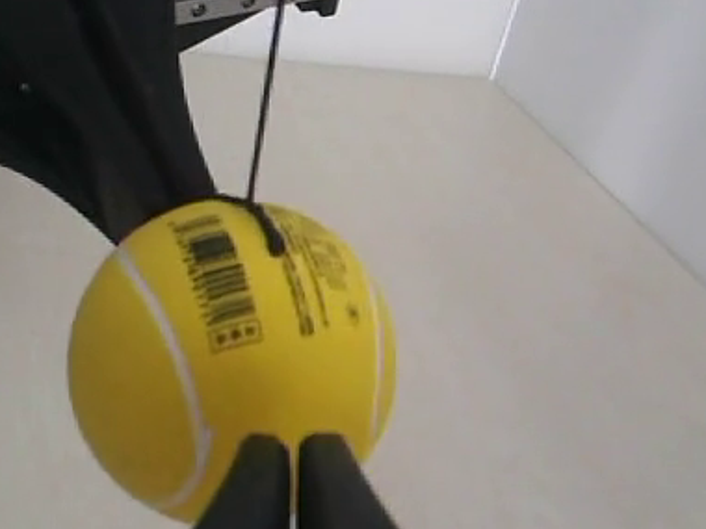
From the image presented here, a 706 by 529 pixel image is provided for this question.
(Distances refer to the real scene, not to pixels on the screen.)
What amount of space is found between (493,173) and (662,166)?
0.134 m

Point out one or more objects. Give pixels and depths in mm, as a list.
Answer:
- ball (231, 361): 125 mm

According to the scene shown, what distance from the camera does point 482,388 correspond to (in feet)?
1.718

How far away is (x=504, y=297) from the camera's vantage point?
0.615 m

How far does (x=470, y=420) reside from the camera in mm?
497

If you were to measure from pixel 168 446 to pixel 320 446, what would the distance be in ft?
0.090

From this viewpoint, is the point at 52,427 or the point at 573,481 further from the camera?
the point at 573,481

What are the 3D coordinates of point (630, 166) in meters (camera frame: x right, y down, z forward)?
(0.230, -0.082, 0.777)

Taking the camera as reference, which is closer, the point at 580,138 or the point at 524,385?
the point at 524,385

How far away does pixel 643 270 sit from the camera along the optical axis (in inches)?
27.30

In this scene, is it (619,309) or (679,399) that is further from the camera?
(619,309)

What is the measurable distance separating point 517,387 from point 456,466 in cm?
8.7

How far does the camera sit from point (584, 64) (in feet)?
2.758

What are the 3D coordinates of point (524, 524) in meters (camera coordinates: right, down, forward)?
(0.081, 0.123, 0.440)

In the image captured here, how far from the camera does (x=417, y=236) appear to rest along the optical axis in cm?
66.3

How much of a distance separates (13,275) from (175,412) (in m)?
0.428

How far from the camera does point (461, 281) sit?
0.622 meters

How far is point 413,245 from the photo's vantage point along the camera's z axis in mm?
651
